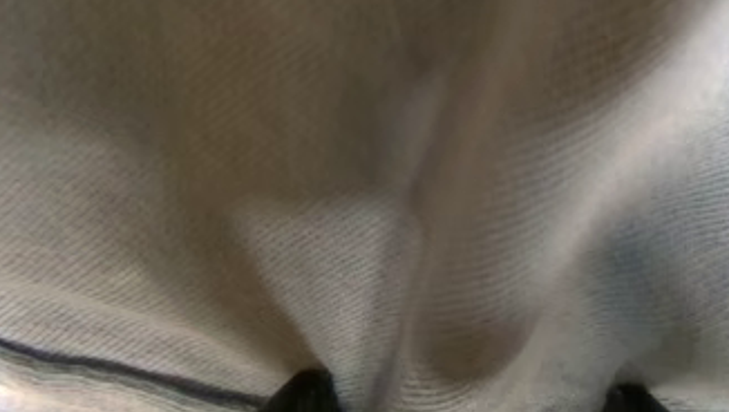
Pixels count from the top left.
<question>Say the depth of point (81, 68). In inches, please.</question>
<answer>It's about 2.9 inches away.</answer>
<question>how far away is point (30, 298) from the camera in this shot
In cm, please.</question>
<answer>9.4 centimetres.</answer>
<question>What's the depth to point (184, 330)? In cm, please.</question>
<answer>9.4 centimetres, roughly.</answer>
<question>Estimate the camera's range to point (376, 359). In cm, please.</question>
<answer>Maybe 9.1 centimetres.</answer>
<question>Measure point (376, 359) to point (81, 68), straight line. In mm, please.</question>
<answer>~46 millimetres</answer>
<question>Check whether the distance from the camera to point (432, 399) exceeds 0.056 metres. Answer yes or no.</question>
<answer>yes</answer>
